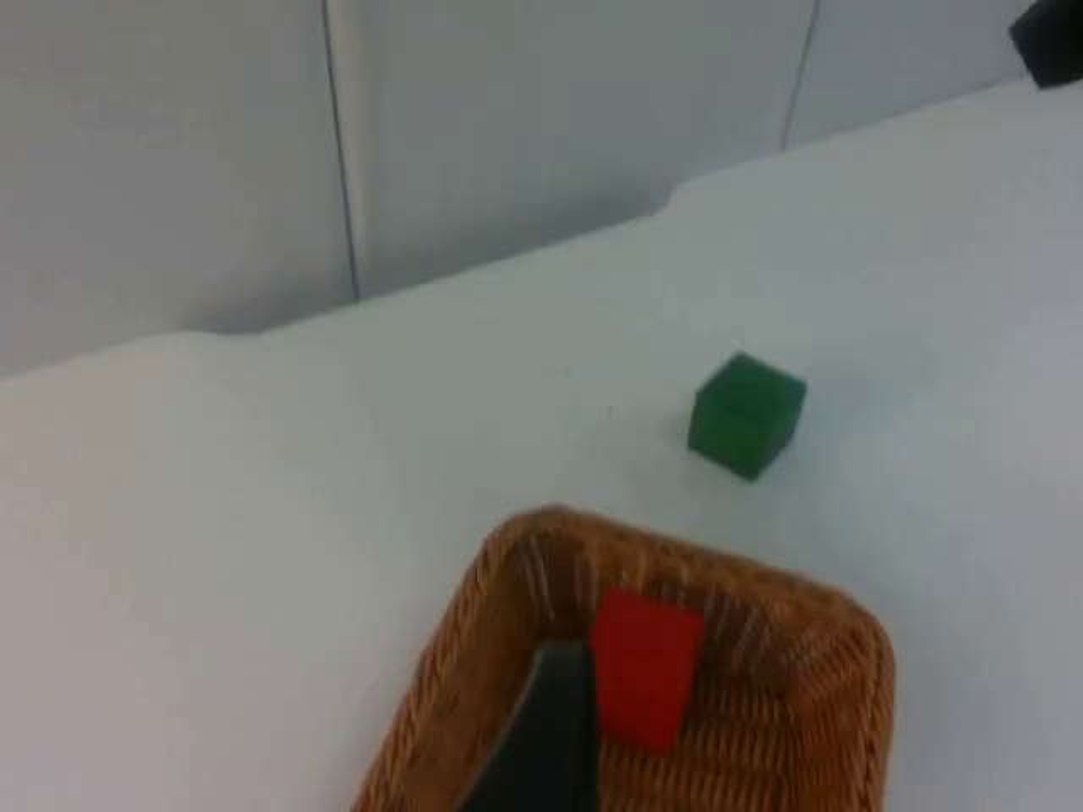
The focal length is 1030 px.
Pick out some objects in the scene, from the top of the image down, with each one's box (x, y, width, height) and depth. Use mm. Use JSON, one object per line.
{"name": "green cube", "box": [689, 354, 118, 126], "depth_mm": 596}
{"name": "brown wicker basket", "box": [354, 509, 539, 303], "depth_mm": 503}
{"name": "red block", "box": [591, 590, 113, 164], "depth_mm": 461}

